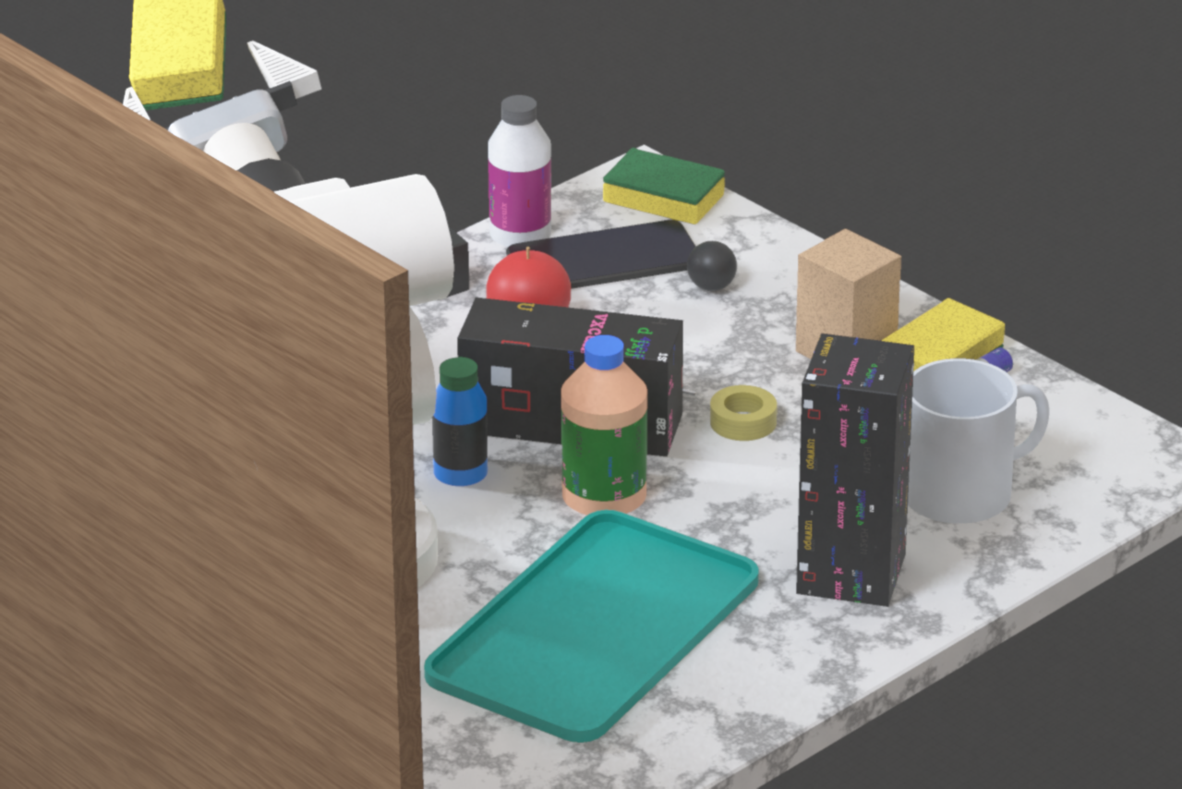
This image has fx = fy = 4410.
camera depth of the tray at x=591, y=625 (meters):
3.3
the mug at x=966, y=439 distance from the sponge at x=177, y=52 (meters):
0.7
distance from the spot at pixel x=636, y=599 to the spot at pixel x=477, y=271 (meters):
0.5
the sponge at x=177, y=52 observed depth (meters):
3.5
the mug at x=966, y=439 depth (meters):
3.4
Euclidean the tray at x=591, y=625–the spot at pixel x=515, y=278 (meters):
0.4
